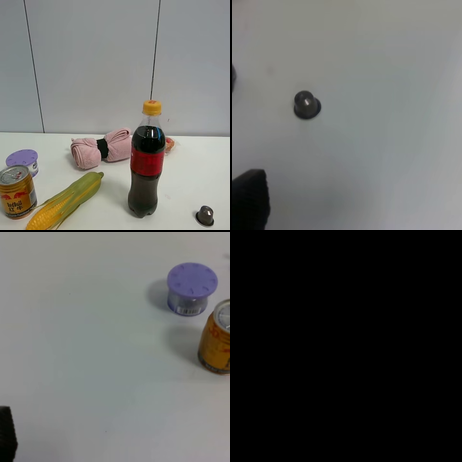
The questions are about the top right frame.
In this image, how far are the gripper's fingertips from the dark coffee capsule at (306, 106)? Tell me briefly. Estimated at 0.277 m.
